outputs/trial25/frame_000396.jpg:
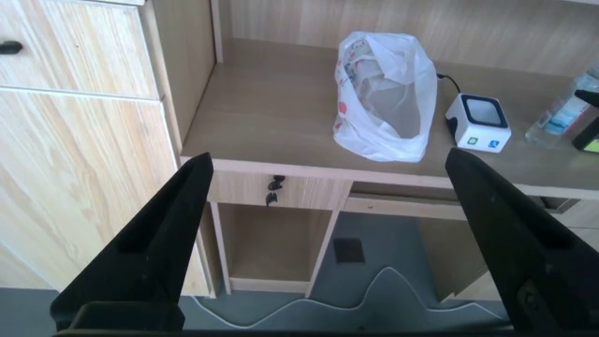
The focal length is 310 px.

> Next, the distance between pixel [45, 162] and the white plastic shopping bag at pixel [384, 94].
Looks like 0.630 meters.
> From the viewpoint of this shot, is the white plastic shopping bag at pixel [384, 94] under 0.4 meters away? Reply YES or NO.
NO
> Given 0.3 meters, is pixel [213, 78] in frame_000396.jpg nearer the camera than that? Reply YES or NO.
NO
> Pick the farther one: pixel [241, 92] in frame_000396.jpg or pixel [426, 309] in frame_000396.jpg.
Pixel [426, 309] in frame_000396.jpg is the more distant one.
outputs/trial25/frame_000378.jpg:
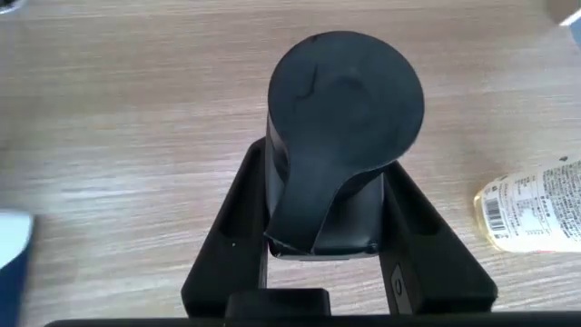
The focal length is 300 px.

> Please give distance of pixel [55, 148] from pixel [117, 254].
Around 0.099 meters, point to point.
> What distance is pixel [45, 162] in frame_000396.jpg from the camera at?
0.503 meters.
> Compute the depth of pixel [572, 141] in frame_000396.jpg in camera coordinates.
Maybe 0.658 meters.
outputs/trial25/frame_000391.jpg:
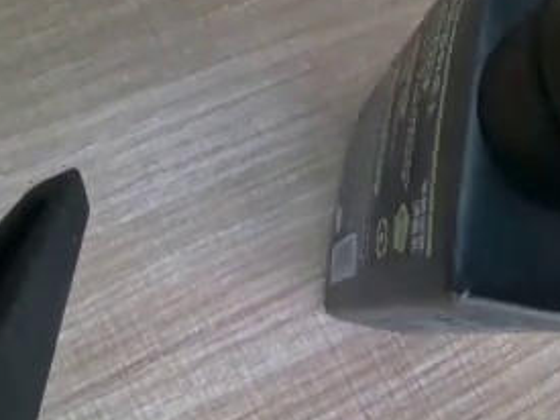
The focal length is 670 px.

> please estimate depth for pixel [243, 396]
Close to 0.192 meters.
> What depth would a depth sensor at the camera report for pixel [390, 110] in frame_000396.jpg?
It's 0.579 meters away.
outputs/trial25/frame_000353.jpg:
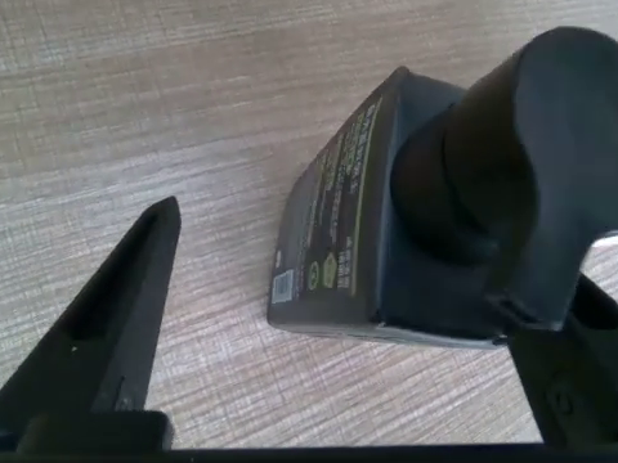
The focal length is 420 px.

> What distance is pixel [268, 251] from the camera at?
Depth: 0.188 meters.
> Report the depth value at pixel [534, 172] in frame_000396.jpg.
About 0.581 meters.
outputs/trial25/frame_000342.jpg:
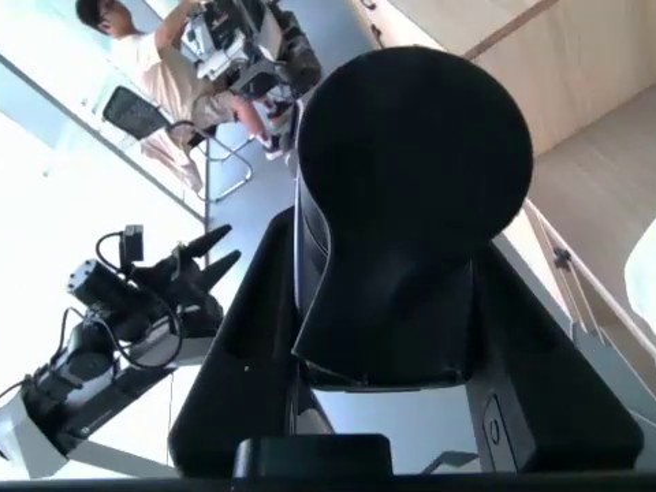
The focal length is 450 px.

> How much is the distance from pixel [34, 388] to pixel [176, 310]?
They're about 0.211 meters apart.
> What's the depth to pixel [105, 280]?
0.550 meters, roughly.
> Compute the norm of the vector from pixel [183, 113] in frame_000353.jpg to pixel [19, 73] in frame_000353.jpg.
It comes to 0.067 meters.
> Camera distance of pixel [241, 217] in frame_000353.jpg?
The camera is 0.187 meters from pixel [241, 217] in frame_000353.jpg.
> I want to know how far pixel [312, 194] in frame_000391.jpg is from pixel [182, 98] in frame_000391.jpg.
Around 0.050 meters, point to point.
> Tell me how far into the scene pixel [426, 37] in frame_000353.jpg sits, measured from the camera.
Maybe 0.241 meters.
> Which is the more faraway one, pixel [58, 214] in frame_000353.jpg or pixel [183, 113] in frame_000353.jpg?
Pixel [183, 113] in frame_000353.jpg, by depth.
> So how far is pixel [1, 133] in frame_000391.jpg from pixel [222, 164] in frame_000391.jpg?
Around 0.065 meters.
